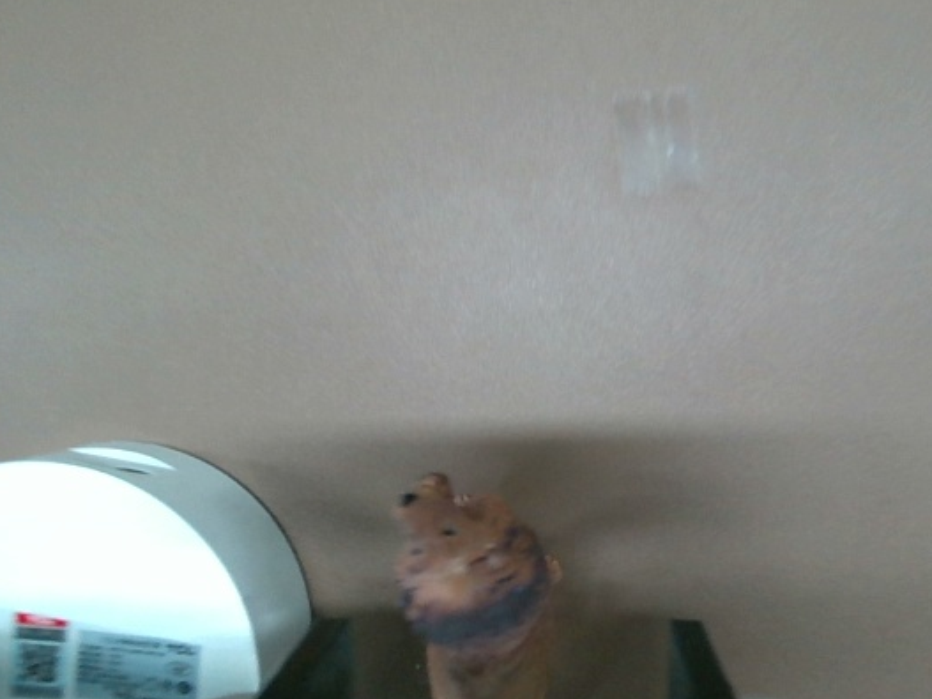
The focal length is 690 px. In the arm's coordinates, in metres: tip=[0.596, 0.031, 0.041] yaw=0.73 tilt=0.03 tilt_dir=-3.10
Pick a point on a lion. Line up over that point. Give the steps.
Lion: at (478, 576)
Spot straight below the gripper: (509, 647)
Error right in the picture: about -0.004 m
Error up in the picture: about 0.025 m
Picture right, in the arm's axes = (cos(yaw), sin(yaw)) = (cos(0.73), sin(0.73)) = (0.745, 0.667)
Picture up, in the arm's axes = (-sin(yaw), cos(yaw)) = (-0.667, 0.745)
Move = error right * picture right + error up * picture up = -0.004 * (0.745, 0.667) + 0.025 * (-0.667, 0.745) = (-0.020, 0.016) m
Target = tip + move = (0.596, 0.031) + (-0.020, 0.016) = (0.576, 0.047) m
Distance to move = sqrt((-0.020)^2 + 0.016^2) = 0.026 m
Lined up to begin with (within 0.02 m)? 0.026 >= 0.02, so no
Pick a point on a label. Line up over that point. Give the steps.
Label: at (124, 668)
Spot straight below the gripper: (509, 647)
Error right in the picture: about -0.110 m
Error up in the picture: about -0.015 m
Picture right, in the arm's axes = (cos(yaw), sin(yaw)) = (cos(0.73), sin(0.73)) = (0.745, 0.667)
Picture up, in the arm's axes = (-sin(yaw), cos(yaw)) = (-0.667, 0.745)
Move = error right * picture right + error up * picture up = -0.110 * (0.745, 0.667) + (-0.015) * (-0.667, 0.745) = (-0.072, -0.085) m
Target = tip + move = (0.596, 0.031) + (-0.072, -0.085) = (0.524, -0.054) m
Distance to move = sqrt((-0.072)^2 + (-0.085)^2) = 0.111 m
Lined up to begin with (within 0.02 m)? 0.111 >= 0.02, so no
